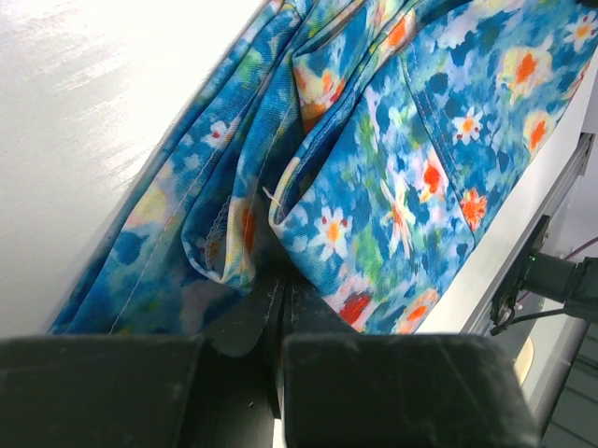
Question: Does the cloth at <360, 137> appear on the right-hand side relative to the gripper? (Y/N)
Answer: Y

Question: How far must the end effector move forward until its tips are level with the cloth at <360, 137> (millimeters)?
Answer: 25

